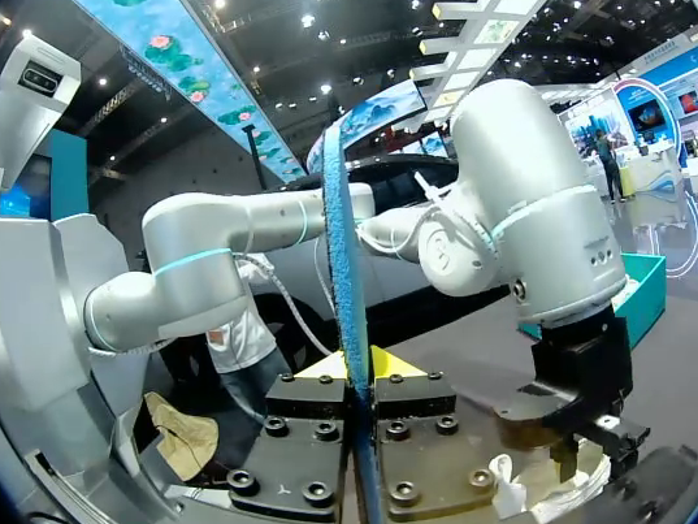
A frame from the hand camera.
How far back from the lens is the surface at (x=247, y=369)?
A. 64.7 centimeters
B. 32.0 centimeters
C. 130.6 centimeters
C. 130.6 centimeters
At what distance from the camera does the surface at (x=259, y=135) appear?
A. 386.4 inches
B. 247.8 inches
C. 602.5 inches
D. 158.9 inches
B. 247.8 inches
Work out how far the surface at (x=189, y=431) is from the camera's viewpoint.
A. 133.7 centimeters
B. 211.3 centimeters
A. 133.7 centimeters
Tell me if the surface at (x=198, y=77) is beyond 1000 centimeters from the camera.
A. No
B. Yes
A. No
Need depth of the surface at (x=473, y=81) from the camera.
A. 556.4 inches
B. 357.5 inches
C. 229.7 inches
C. 229.7 inches
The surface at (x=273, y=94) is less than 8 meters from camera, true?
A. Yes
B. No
A. Yes
